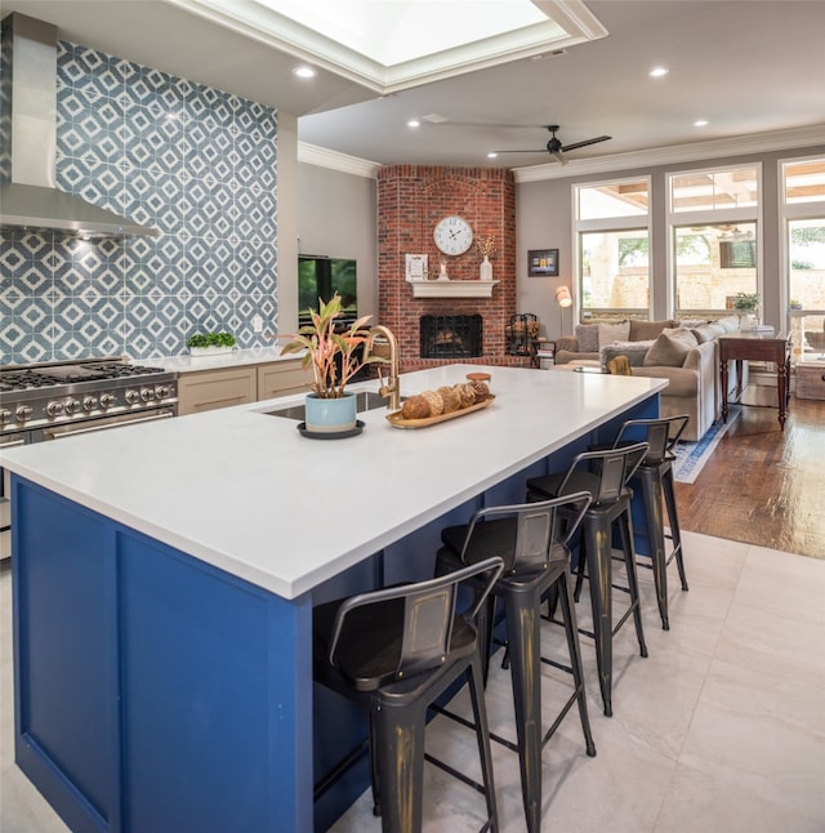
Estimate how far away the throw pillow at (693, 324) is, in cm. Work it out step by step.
Endpoints: (678, 324), (708, 323)
Physical size ≈ 37.3 cm
Size in the image = √((708 − 678)² + (324 − 323)²) = 30 px
Focal length ≈ 630 px
Distance from the camera = focal length × physical size / size in the image = 630 × 37.3 / 30 = 783.3 cm
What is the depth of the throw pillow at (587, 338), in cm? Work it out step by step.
Endpoints: (587, 323), (587, 353)
Physical size ≈ 39.1 cm
Size in the image = 353 − 323 = 30 px
Distance from the camera = focal length × physical size / size in the image = 630 × 39.1 / 30 = 821.1 cm
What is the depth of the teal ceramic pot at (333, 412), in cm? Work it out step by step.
Endpoints: (305, 412), (356, 412)
Physical size ≈ 15.3 cm
Size in the image = 356 − 305 = 51 px
Distance from the camera = focal length × physical size / size in the image = 630 × 15.3 / 51 = 189.0 cm
